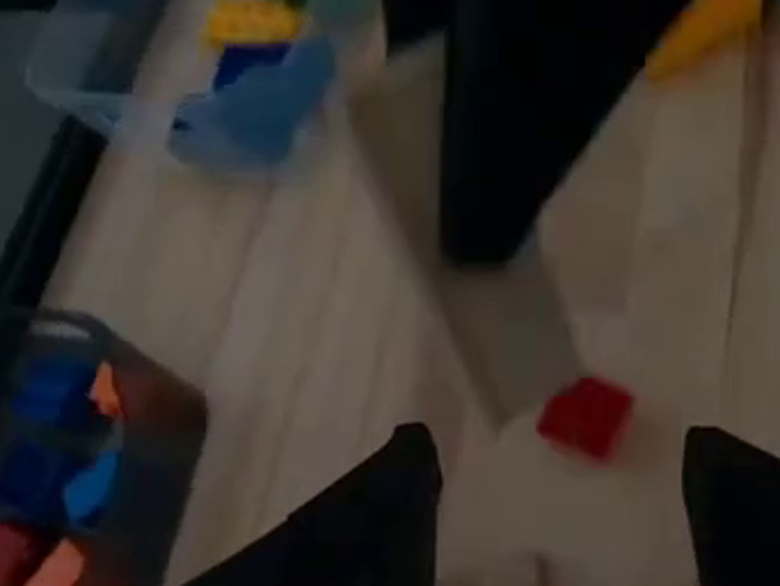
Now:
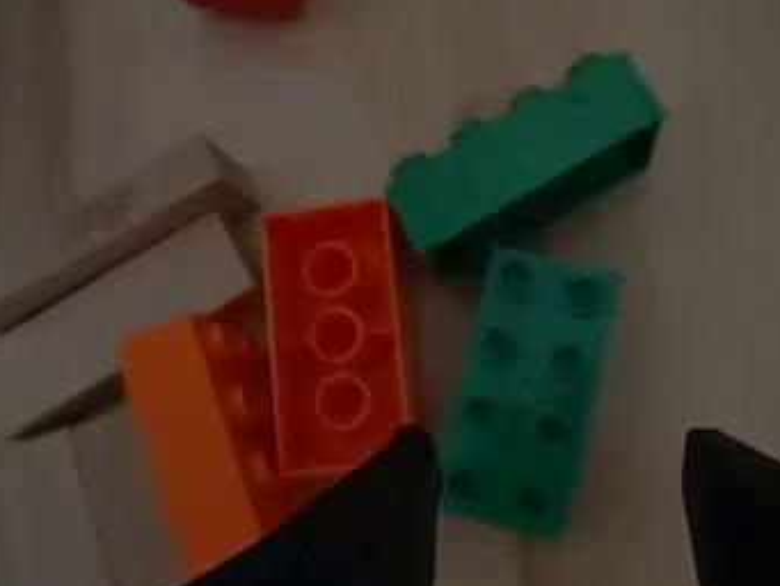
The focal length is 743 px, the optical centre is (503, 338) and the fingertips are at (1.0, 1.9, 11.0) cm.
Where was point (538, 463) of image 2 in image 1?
out of view
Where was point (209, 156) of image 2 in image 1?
[534, 568]
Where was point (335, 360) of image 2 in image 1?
out of view
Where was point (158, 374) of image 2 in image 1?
out of view
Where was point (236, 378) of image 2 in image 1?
out of view
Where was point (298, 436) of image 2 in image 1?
out of view
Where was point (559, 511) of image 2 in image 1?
out of view
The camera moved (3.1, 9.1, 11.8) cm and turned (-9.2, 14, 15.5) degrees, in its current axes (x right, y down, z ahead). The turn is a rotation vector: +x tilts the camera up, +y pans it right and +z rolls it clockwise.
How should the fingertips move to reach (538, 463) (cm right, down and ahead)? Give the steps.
In image 1: out of view, so can't triangulate
Depth ≈ 16.9 cm
Right of the camera = (x - centre x) * depth / focal length = (538 - 503) * 16.9 / 743 = 0.8 cm
Down from the camera = (y - centre y) * depth / focal length = (463 - 338) * 16.9 / 743 = 2.8 cm
Offset = (right, down, depth) - fingertips = (0.8, 2.8, 16.9) - (1.0, 1.9, 11.0) = (-0.2, 0.9, 5.9) cm
Between the fingers? no
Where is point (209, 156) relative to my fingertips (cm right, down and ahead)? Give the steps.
In image 1: (534, 568)
Lens distortion: small
Without the rotation = (534, 568) rotated by (9.2, -14, -15.5) degrees = (398, 453)
Disparity in y = 453 - 156 = 297 px
Pixels from centre = 453 - 338 = 115 px
Depth = (focal length * move down - pixels from centre * move ahead) / disparity = (743 * 9.1 - 115 * 11.8) / 297 = (6761.3 - 1357) / 297 = 5404.3 / 297 = 18.2 cm
Right of the camera = (x - centre x) * depth / focal length = (209 - 503) * 18.2 / 743 = -7.2 cm
Down from the camera = (y - centre y) * depth / focal length = (156 - 338) * 18.2 / 743 = -4.5 cm
Offset = (right, down, depth) - fingertips = (-7.2, -4.5, 18.2) - (1.0, 1.9, 11.0) = (-8.2, -6.4, 7.2) cm
Between the fingers? no
